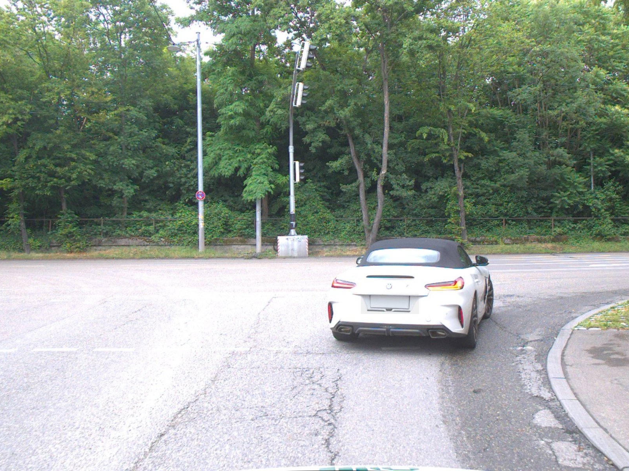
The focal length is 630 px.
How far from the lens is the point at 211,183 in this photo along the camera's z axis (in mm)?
33235

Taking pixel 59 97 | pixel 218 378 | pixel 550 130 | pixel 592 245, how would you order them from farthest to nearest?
1. pixel 550 130
2. pixel 592 245
3. pixel 59 97
4. pixel 218 378

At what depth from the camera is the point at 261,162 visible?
102 ft

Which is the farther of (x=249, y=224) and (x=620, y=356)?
(x=249, y=224)

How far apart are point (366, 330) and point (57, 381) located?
10.8 ft

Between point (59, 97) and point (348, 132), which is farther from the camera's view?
point (348, 132)

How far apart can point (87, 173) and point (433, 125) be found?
17849 millimetres

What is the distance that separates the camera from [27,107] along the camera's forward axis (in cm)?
2734

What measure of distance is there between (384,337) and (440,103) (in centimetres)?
2733

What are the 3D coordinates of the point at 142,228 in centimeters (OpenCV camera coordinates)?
(-856, -35, 3186)

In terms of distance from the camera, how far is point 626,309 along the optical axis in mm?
10439

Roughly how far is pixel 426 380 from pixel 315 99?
87.0ft

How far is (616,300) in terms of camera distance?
1219 cm

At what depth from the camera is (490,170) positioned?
32142mm

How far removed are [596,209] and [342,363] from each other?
28.3m

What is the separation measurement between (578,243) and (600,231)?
150cm

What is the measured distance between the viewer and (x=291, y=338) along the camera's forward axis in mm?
8751

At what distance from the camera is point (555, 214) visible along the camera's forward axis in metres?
32.1

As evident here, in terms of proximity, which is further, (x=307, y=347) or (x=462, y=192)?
(x=462, y=192)

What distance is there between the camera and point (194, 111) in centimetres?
3564

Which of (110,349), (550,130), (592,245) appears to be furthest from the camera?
(550,130)

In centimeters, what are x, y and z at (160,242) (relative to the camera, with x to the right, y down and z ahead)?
(-745, 33, 3115)

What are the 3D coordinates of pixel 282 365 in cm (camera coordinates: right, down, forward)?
(-36, 141, 722)
